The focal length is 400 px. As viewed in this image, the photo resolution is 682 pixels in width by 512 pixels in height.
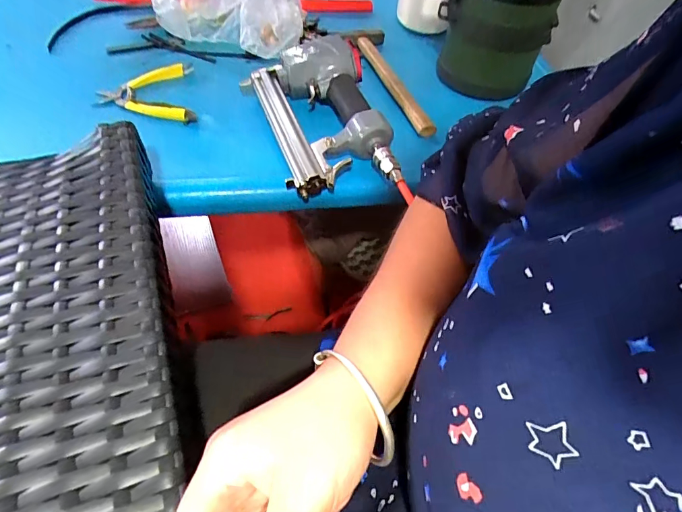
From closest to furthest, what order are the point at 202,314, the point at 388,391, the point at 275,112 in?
1. the point at 388,391
2. the point at 275,112
3. the point at 202,314

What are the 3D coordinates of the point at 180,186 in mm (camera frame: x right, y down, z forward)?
(-185, -81, 466)

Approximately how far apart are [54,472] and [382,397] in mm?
186

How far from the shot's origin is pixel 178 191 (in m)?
0.461

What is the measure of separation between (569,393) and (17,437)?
28.8cm

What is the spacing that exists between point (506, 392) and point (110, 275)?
0.277 m

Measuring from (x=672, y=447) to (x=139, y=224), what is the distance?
0.346m

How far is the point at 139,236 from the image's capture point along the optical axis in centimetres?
32.1

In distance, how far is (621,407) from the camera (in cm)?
13.7

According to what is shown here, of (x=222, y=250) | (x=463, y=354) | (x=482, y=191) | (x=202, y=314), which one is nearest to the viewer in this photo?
(x=463, y=354)

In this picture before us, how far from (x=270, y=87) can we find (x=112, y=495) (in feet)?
1.586

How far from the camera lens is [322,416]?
0.641ft

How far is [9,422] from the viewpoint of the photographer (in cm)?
23.6

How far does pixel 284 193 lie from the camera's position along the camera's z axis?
477 millimetres

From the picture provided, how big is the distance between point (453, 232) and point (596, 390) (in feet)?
0.534

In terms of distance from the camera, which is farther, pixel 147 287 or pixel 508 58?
pixel 508 58

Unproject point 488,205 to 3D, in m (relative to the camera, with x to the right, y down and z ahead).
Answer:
(0.094, -0.033, 0.259)

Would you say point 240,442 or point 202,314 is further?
point 202,314

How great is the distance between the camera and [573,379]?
144 millimetres

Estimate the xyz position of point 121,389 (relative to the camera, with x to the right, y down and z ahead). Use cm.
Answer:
(-13.8, 8.4, 25.3)

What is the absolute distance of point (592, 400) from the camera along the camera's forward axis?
0.461ft

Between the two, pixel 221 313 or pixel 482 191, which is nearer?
pixel 482 191

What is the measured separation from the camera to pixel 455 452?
0.528 feet
